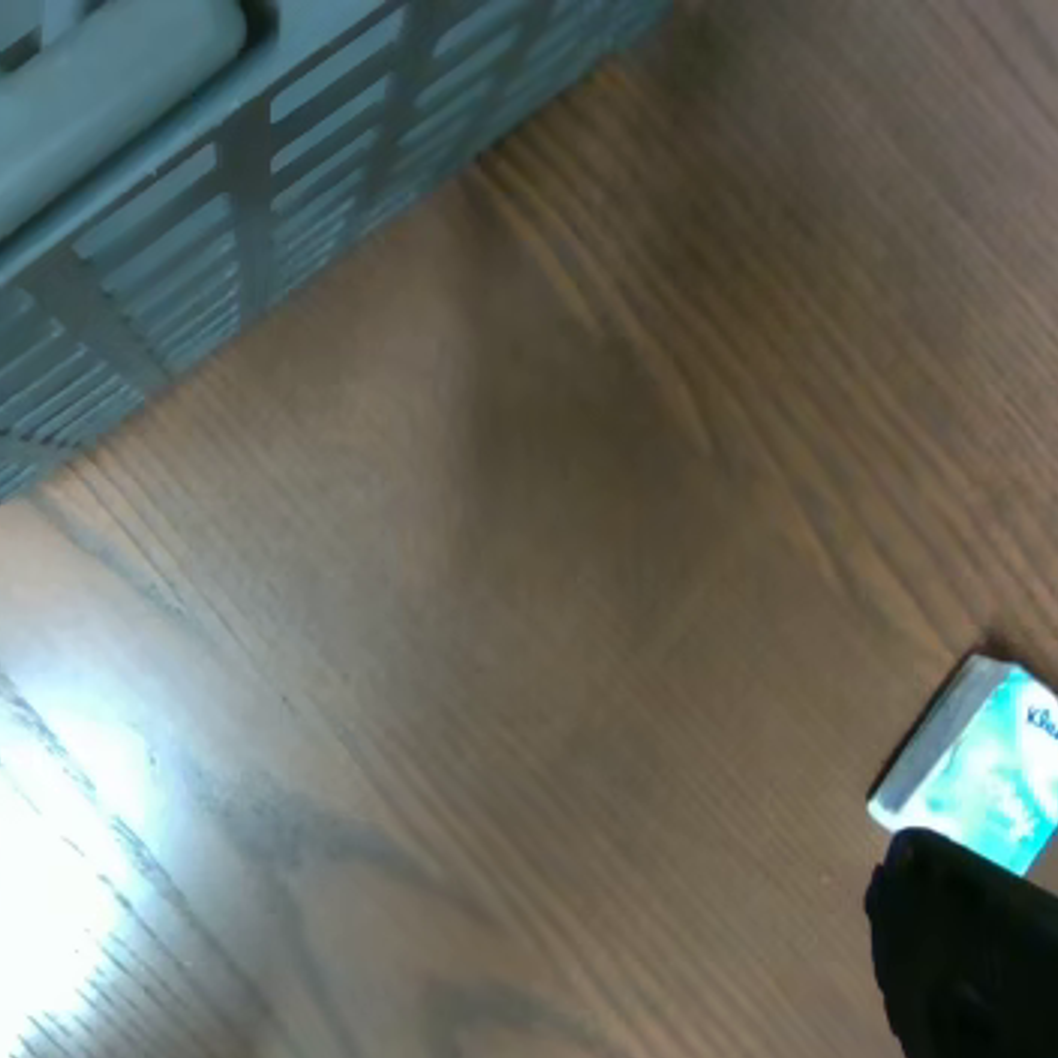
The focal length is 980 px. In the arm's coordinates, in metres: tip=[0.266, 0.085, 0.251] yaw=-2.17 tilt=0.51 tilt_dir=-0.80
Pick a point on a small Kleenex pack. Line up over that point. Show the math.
Small Kleenex pack: pixel (996, 764)
Going straight down, the gripper lands at: (308, 666)
Gap right in the picture ≈ 0.244 m
Gap up in the picture ≈ -0.032 m
Picture right, in the arm's axes = (cos(yaw), sin(yaw)) = (cos(-2.17), sin(-2.17)) = (-0.564, -0.826)
Picture up, in the arm's axes = (-sin(yaw), cos(yaw)) = (0.826, -0.564)
Move = gap right × picture right + gap up × picture up = 0.244 × (-0.564, -0.826) + (-0.032) × (0.826, -0.564) = (-0.164, -0.183) m
Goal = tip + move = (0.266, 0.085) + (-0.164, -0.183) = (0.102, -0.098) m
Distance to move = √((-0.164)² + (-0.183)²) = 0.246 m
Lined up before moving (within 0.02 m)? 0.246 ≥ 0.02, so no
